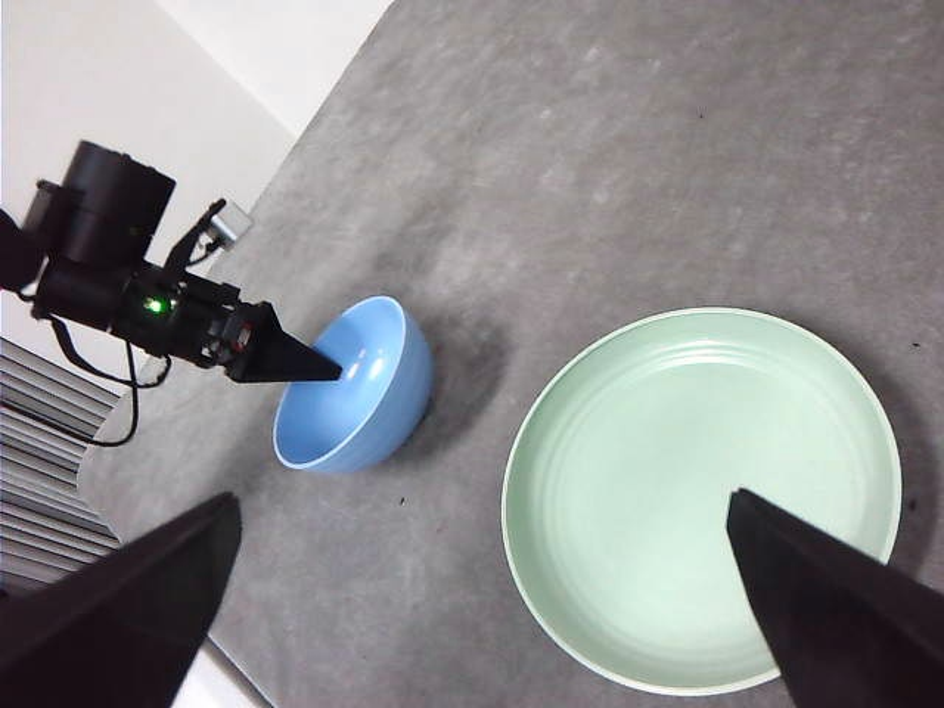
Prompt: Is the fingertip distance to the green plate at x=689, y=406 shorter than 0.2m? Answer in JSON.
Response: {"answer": false}

